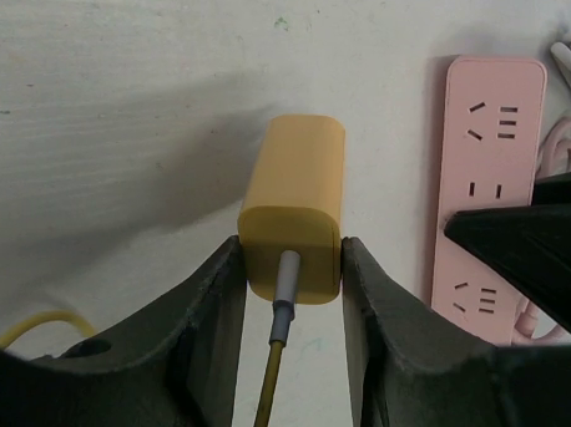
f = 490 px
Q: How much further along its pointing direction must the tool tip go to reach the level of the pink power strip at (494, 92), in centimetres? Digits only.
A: 9.8
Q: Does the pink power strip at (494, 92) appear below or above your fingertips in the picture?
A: above
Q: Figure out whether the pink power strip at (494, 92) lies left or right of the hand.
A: right
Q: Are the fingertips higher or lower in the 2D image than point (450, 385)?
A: higher
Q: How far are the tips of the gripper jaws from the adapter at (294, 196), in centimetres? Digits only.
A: 2.7
